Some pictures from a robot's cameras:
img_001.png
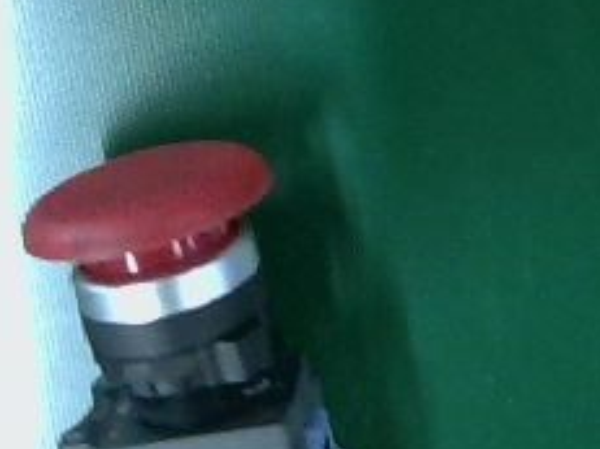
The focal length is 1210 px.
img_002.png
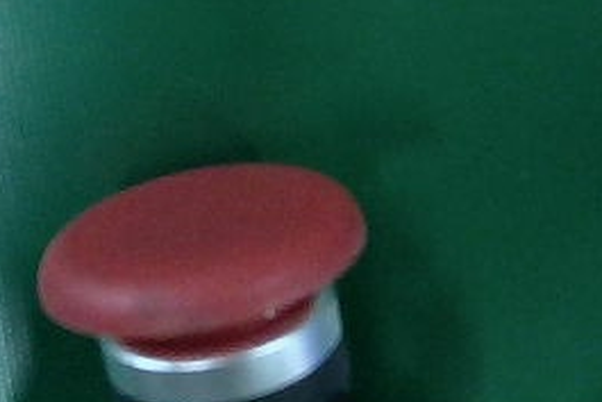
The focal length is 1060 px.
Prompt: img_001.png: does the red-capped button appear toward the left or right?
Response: left

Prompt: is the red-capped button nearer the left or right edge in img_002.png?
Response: left

